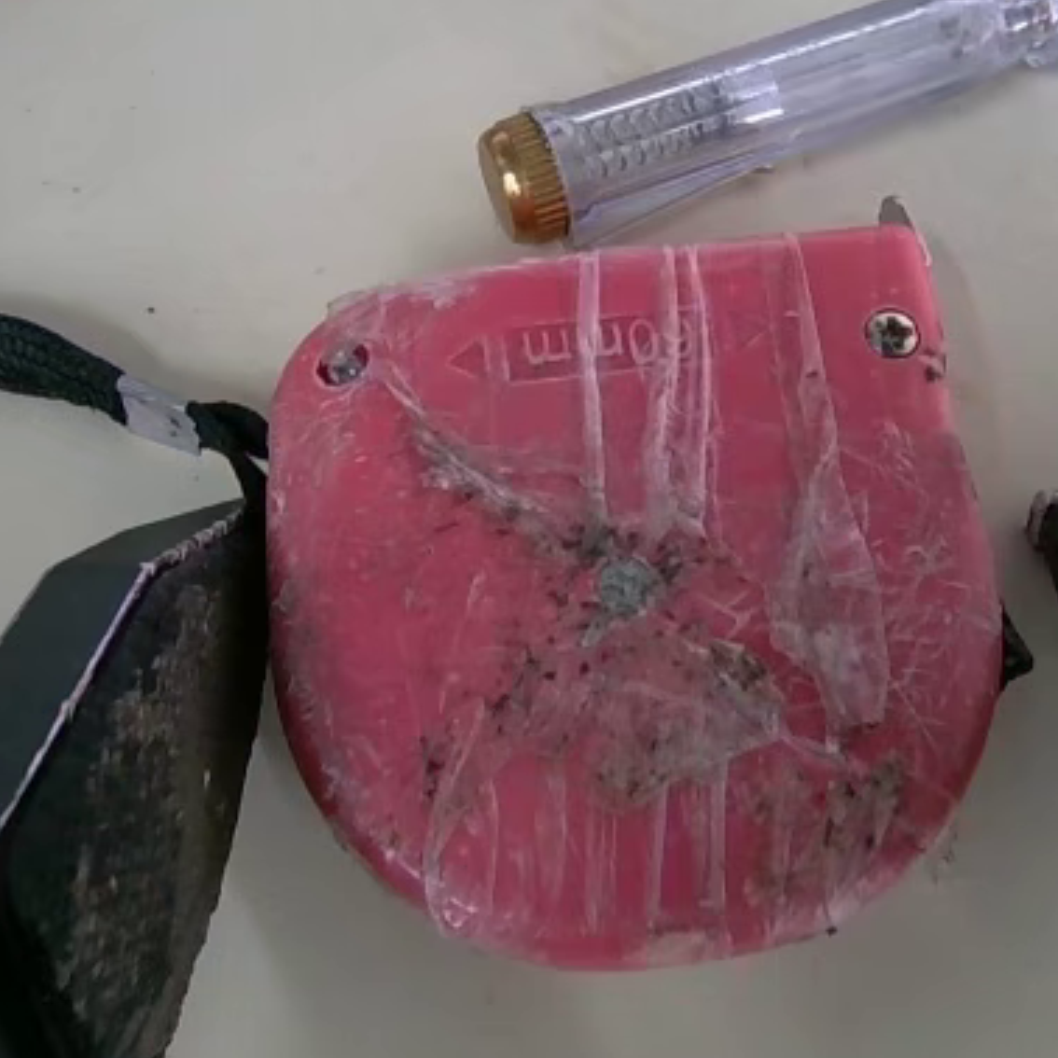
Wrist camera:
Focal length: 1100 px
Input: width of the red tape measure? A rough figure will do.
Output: 6 cm
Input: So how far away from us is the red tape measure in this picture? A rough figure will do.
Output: 8 cm
